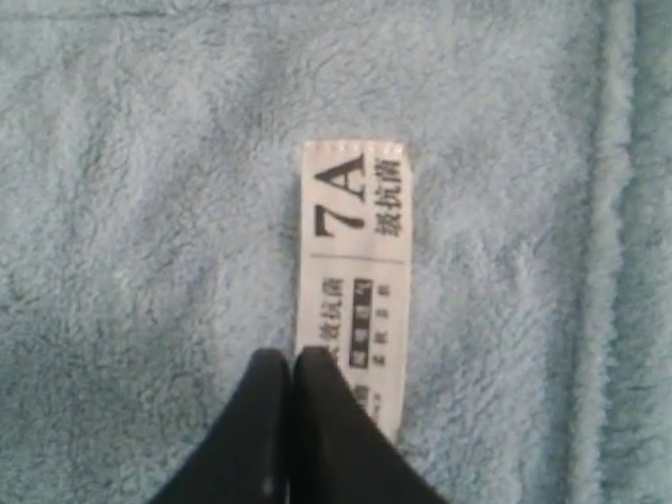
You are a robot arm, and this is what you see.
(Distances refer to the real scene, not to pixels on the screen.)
Say how far point 246,298 is from point 323,314.
1.6 cm
Is point 254,206 more distant from the camera than 6 cm? Answer yes or no.
yes
I'd like the distance from the camera to point 246,298.
13.7 cm
How far does the camera sit from point 323,314?
13.1 cm
How far off is point 548,124 from whoever took this picture?
13.2 cm
How far from the camera would you say point 482,97 is?
13.3 cm
